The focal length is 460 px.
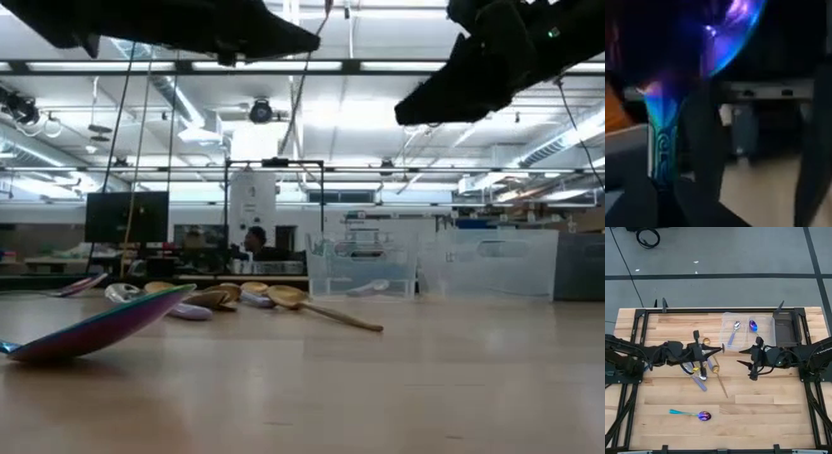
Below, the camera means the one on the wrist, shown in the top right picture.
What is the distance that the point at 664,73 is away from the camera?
0.10 m

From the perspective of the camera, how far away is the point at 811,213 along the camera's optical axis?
0.677 ft

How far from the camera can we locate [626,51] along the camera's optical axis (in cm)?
9.6

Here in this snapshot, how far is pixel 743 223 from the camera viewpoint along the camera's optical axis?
0.270 ft

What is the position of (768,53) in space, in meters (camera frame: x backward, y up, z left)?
(-0.246, 0.031, -0.024)

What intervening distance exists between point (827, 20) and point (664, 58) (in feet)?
0.56

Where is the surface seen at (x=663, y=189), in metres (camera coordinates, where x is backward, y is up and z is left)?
(-0.097, -0.016, 0.012)

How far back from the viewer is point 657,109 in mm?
100

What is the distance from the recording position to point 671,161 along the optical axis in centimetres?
10.3

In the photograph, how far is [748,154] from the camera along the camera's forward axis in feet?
1.96

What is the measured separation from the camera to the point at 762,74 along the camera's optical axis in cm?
25.1

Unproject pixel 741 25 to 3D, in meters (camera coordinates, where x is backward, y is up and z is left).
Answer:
(-0.099, 0.018, -0.004)

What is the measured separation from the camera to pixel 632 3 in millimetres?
94
